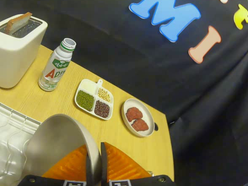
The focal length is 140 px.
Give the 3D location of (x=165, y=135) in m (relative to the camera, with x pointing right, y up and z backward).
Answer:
(0.233, -0.261, -0.706)

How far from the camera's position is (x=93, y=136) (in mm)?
404

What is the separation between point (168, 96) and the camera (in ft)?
3.30

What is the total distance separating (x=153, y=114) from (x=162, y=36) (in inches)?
19.17

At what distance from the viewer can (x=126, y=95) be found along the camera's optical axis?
0.68 metres

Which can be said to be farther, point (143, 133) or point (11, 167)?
point (143, 133)

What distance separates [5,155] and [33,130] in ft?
0.36

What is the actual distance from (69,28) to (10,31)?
35.7cm

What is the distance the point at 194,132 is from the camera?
0.95 metres

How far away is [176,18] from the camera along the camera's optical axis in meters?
0.57

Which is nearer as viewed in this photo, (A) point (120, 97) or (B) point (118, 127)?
(B) point (118, 127)

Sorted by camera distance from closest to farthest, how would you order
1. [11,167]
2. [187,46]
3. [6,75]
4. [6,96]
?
[11,167] → [6,75] → [6,96] → [187,46]

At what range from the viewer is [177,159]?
962mm

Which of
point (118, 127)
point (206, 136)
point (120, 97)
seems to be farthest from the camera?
point (206, 136)

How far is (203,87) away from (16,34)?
1.17 m

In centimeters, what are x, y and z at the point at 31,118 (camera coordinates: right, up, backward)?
(-22.3, -7.4, -27.8)

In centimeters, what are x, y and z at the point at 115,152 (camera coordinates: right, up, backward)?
(-0.5, -6.4, -11.8)

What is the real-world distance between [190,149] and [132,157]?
29.15 inches

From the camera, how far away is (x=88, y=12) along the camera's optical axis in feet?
1.60

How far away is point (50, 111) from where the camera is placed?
351 mm

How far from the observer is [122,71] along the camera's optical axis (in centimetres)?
78.0

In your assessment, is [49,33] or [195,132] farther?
[195,132]

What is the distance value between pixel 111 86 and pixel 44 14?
1.653 feet
